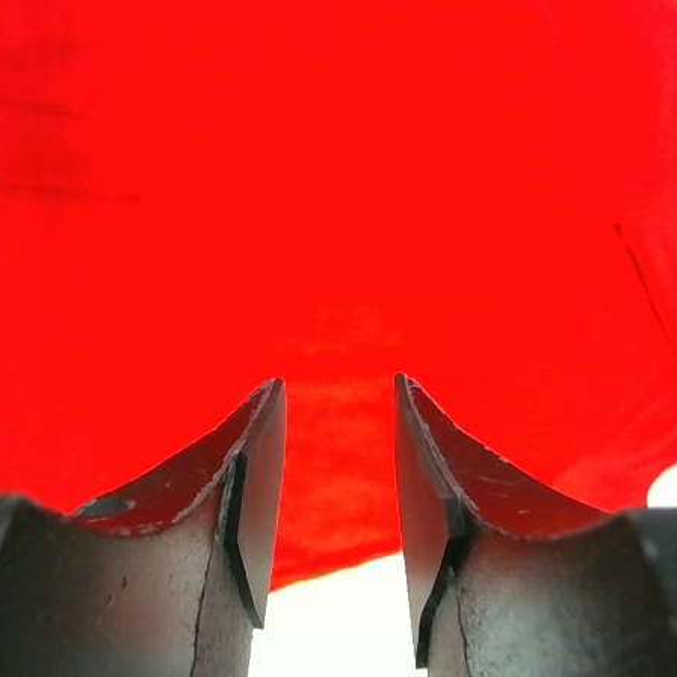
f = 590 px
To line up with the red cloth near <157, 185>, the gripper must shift left.
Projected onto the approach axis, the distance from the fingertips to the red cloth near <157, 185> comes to nine centimetres.
